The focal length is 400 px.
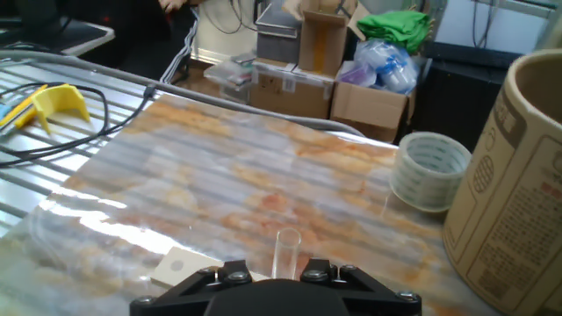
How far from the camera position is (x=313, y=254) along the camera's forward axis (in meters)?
0.45

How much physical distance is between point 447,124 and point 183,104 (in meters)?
1.35

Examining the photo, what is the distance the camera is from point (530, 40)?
1.68 m

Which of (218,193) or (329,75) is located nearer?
(218,193)

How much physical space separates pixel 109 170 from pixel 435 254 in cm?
42.6

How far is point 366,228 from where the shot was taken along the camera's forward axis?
1.603 ft

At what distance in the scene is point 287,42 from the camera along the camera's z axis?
1.76m

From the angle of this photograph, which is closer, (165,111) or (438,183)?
(438,183)

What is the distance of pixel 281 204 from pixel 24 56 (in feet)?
1.95

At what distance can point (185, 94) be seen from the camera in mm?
699

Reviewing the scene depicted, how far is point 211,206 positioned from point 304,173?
141 millimetres

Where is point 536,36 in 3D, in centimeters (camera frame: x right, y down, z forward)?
(105.6, -49.1, 165.9)

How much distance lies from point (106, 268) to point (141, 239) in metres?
0.05

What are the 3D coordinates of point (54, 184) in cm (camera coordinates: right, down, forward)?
(-29.0, 3.9, 50.7)

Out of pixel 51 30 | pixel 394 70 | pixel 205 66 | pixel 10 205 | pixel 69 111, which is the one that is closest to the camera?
pixel 10 205

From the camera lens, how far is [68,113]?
0.63 meters

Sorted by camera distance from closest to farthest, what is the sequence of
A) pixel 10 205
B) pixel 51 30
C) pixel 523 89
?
pixel 523 89 → pixel 10 205 → pixel 51 30

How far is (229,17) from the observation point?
7.168 feet

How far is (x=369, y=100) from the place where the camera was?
160.0cm

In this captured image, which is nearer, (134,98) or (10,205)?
(10,205)

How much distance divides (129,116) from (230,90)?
1432mm

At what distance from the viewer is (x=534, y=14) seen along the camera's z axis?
1617mm

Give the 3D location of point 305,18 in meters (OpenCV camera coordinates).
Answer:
(0.088, -0.550, 1.616)
